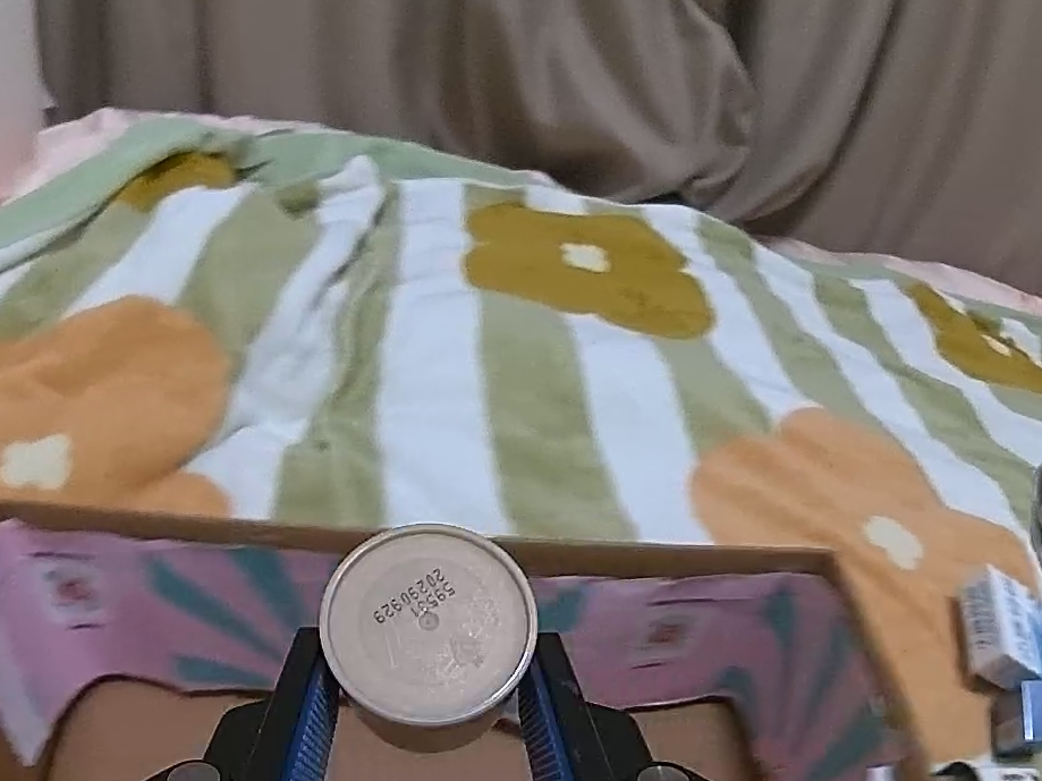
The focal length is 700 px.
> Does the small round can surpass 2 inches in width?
nope
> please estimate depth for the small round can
4.2 inches
